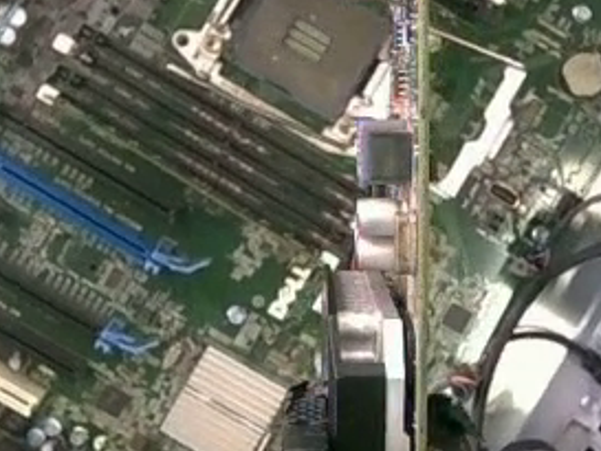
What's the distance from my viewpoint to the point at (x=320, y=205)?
38.4 centimeters.

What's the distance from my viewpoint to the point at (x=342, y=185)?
38.4 centimeters.

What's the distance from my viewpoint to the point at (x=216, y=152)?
38.4 centimeters.

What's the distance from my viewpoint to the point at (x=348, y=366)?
13.3 centimeters.

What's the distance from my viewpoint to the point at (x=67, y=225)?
38.9 centimeters.

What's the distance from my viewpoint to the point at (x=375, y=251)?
15.3 centimeters.

